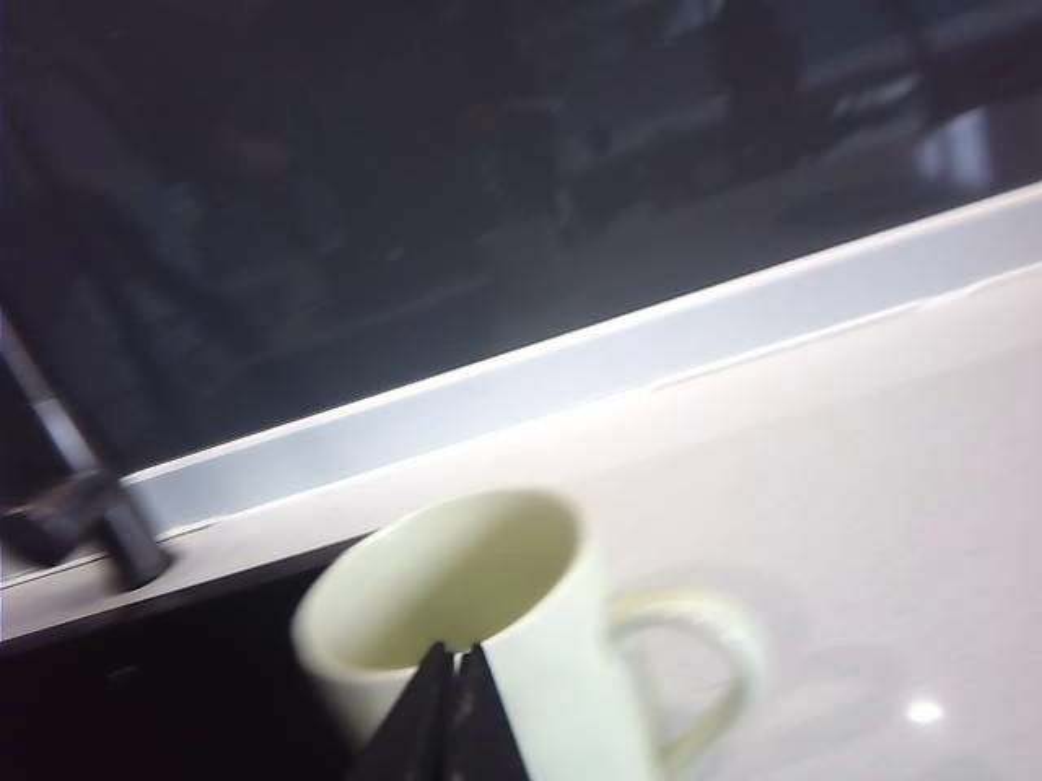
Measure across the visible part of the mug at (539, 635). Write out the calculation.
Actual size ≈ 13.2 cm
Endpoints: (308, 592), (765, 677)
Apparent size = √((765 − 308)² + (677 − 592)²) = 465 px
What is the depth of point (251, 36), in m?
0.48
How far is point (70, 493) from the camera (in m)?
0.48
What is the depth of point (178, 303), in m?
0.55
